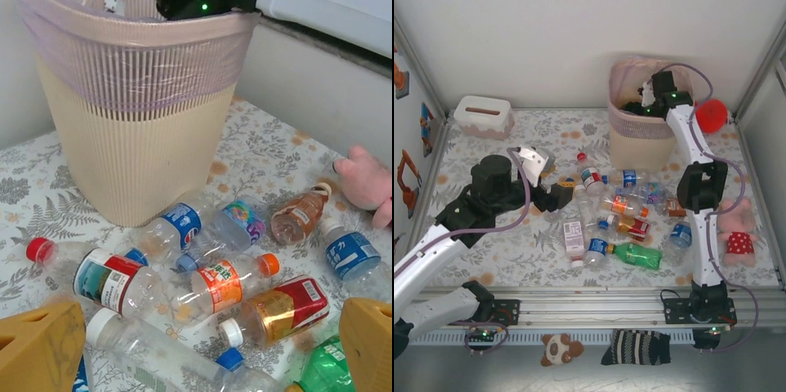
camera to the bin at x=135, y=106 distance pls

Around 33.1 cm.

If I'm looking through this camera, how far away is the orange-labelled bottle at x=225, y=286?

Roughly 38.1 cm.

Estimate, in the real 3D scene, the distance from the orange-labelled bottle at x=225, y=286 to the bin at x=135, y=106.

About 22.7 cm apart.

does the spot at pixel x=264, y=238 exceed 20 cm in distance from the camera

yes

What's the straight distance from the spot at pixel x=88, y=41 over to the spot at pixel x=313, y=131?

Just about 72.7 cm.

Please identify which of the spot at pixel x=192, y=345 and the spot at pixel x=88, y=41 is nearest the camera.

It looks like the spot at pixel x=88, y=41 is nearer.

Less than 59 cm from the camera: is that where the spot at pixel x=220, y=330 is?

yes

